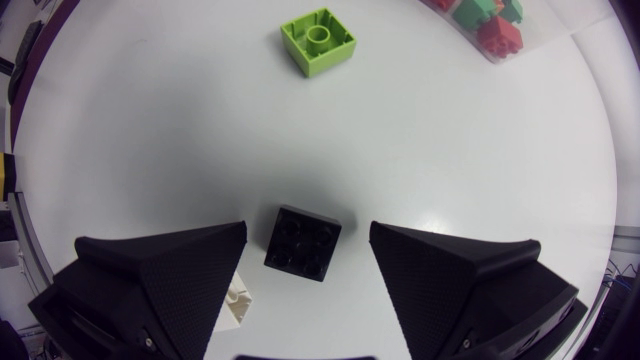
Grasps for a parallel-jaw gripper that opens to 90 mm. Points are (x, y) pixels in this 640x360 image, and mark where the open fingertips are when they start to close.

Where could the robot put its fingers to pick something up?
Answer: [[255, 224], [349, 253]]

